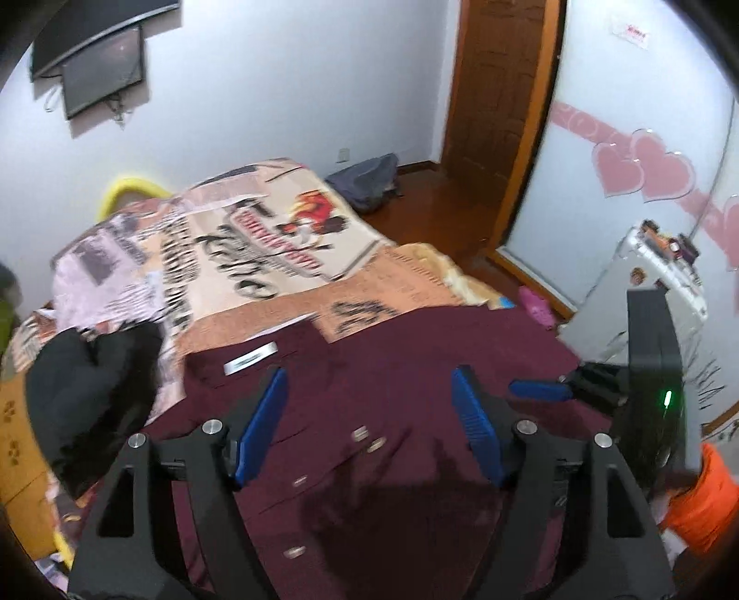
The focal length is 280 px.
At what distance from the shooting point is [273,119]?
1.192 m

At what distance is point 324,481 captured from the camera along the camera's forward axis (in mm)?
228

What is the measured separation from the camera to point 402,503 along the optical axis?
7.83 inches

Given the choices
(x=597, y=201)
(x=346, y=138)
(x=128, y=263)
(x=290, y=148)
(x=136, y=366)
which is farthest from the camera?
(x=346, y=138)

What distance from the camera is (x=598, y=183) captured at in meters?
0.745

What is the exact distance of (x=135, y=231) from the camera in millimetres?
485

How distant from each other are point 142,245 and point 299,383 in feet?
1.684

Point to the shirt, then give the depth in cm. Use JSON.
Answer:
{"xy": [393, 461], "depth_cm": 23.2}

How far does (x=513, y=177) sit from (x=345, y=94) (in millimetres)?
1048

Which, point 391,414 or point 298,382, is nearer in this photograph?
point 391,414

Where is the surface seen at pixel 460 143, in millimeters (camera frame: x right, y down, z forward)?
(661, -1135, 1788)

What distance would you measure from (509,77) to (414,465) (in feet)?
6.551

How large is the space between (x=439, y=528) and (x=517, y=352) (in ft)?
0.742

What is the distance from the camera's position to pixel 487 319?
355 millimetres

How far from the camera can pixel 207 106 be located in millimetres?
922

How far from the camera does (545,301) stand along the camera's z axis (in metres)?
1.142

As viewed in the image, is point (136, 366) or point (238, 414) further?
point (136, 366)

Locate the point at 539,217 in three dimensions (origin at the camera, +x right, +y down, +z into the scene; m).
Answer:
(0.741, -0.355, 1.046)
